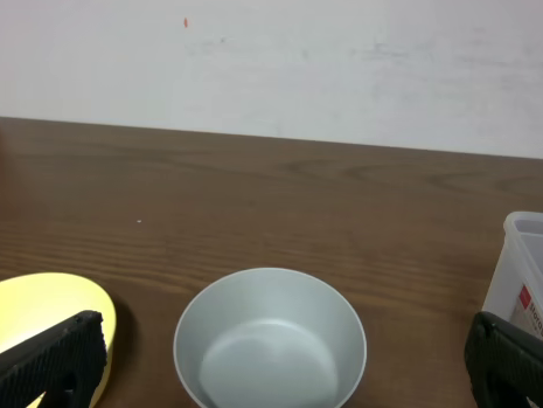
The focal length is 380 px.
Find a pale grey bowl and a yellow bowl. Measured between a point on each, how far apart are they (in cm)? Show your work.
Pale grey bowl: at (271, 339), depth ≈ 28.7 cm
Yellow bowl: at (9, 310), depth ≈ 26.8 cm
Difference in the image plane ≈ 18.8 cm
Depth difference = 28.7 - 26.8 = 1.9 cm
Total distance = sqrt(difference in the image plane^2 + depth difference^2) = sqrt(18.8^2 + 1.9^2) = 18.9 cm
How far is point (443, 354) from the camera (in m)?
0.285
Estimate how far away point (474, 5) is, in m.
0.488
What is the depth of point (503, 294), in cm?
26.5
